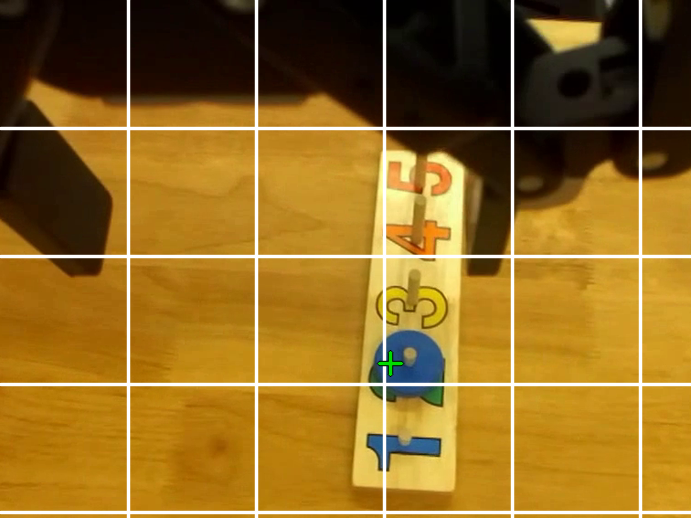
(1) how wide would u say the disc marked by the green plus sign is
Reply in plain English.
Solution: 37 millimetres
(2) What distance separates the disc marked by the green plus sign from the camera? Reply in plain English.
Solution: Approximately 360 millimetres.
